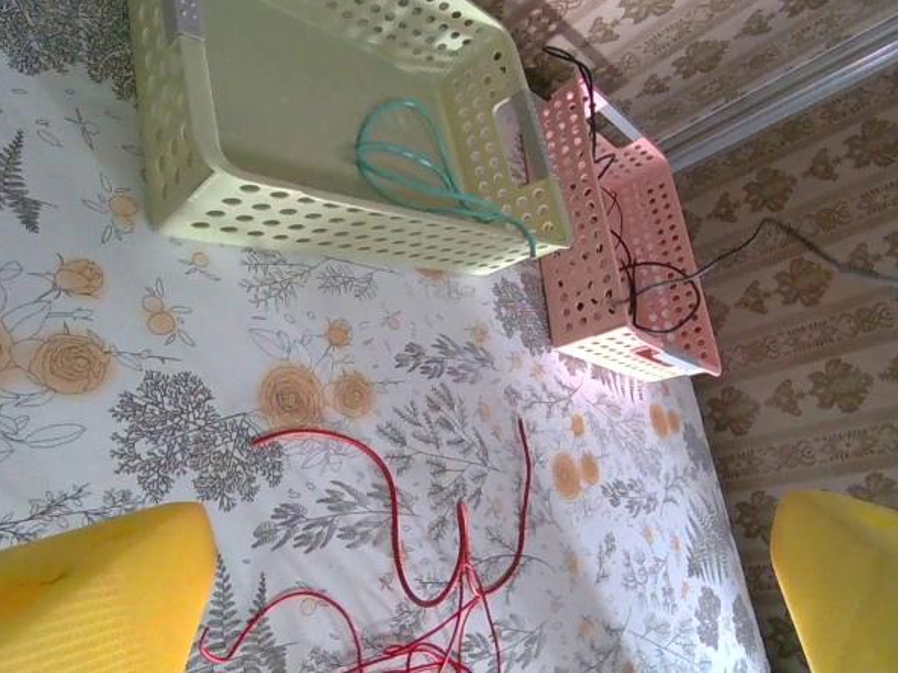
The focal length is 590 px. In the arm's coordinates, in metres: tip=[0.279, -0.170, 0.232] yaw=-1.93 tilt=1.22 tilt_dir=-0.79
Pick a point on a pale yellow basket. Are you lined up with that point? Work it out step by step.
Pale yellow basket: pixel (271, 47)
Spot straight below the gripper: (49, 621)
Gap right in the picture ~ 0.008 m
Gap up in the picture ~ 0.342 m
Picture right, in the arm's axes = (cos(yaw), sin(yaw)) = (cos(-1.93), sin(-1.93)) = (-0.352, -0.936)
Picture up, in the arm's axes = (-sin(yaw), cos(yaw)) = (0.936, -0.352)
Move = gap right * picture right + gap up * picture up = 0.008 * (-0.352, -0.936) + 0.342 * (0.936, -0.352) = (0.317, -0.128) m
New position = tip + move = (0.279, -0.170) + (0.317, -0.128) = (0.596, -0.298) m
Length of the move = sqrt(0.317**2 + (-0.128)**2) = 0.342 m
Lined up (within 0.02 m)? 0.342 >= 0.02, so no
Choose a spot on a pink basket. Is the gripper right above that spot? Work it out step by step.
Pink basket: pixel (591, 325)
Spot straight below the gripper: (49, 621)
Gap right in the picture ~ 0.319 m
Gap up in the picture ~ 0.247 m
Picture right, in the arm's axes = (cos(yaw), sin(yaw)) = (cos(-1.93), sin(-1.93)) = (-0.352, -0.936)
Picture up, in the arm's axes = (-sin(yaw), cos(yaw)) = (0.936, -0.352)
Move = gap right * picture right + gap up * picture up = 0.319 * (-0.352, -0.936) + 0.247 * (0.936, -0.352) = (0.119, -0.386) m
New position = tip + move = (0.279, -0.170) + (0.119, -0.386) = (0.398, -0.556) m
Length of the move = sqrt(0.119**2 + (-0.386)**2) = 0.404 m
Lined up (within 0.02 m)? 0.404 >= 0.02, so no
